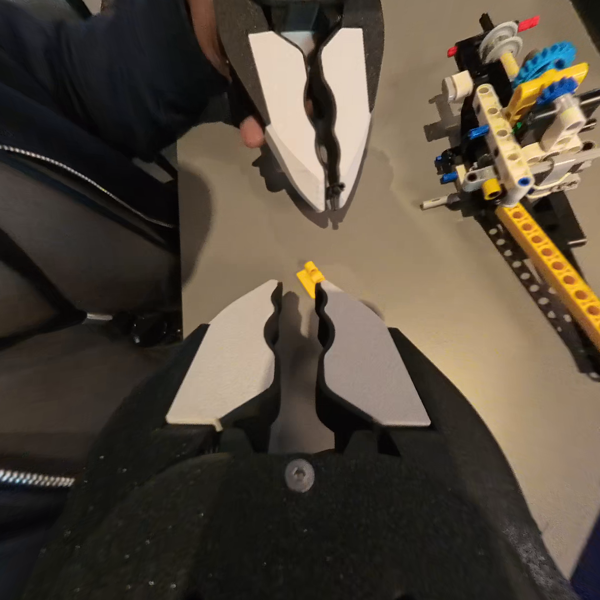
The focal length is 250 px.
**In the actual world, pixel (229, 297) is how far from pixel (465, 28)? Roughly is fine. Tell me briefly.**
The distance from pixel (229, 297) to pixel (465, 28) is 0.29 m.

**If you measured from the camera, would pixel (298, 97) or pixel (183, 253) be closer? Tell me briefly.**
Between pixel (298, 97) and pixel (183, 253), the one closer to the camera is pixel (298, 97).

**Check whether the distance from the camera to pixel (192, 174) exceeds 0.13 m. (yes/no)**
Yes

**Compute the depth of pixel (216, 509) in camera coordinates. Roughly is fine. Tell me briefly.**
The camera sees pixel (216, 509) at a depth of 0.04 m.

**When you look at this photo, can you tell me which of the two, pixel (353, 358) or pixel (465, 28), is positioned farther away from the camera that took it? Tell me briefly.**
Of pixel (353, 358) and pixel (465, 28), the more remote from the camera is pixel (465, 28).

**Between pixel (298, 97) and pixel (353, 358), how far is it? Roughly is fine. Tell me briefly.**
Measured point to point, pixel (353, 358) and pixel (298, 97) are 0.14 m apart.

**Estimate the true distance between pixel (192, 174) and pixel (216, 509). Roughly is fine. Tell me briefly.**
A string stretched from pixel (192, 174) to pixel (216, 509) would measure 0.28 m.

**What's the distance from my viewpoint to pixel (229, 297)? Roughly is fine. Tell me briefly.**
In camera coordinates, pixel (229, 297) has a depth of 0.20 m.

